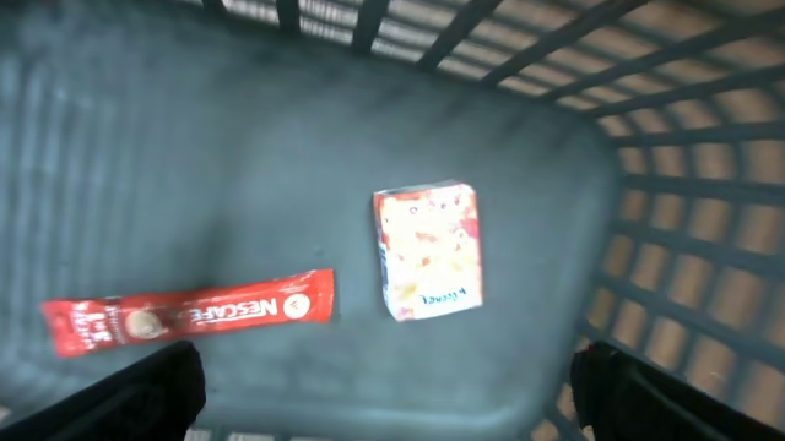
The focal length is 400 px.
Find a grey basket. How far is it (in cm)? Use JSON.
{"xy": [687, 184], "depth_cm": 20.2}
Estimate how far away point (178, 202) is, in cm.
22.0
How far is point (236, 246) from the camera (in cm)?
22.9
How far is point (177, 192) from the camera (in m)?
0.219
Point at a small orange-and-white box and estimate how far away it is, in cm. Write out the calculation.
Position in the image: (427, 250)
Edge pixels: (423, 185), (437, 314)
Size in pixels = √((437 − 423)² + (314 − 185)²) = 130 px
Actual size ≈ 7.6 cm
Depth = focal length × actual size ÷ size in pixels = 400 × 7.6 ÷ 130 = 23.4 cm
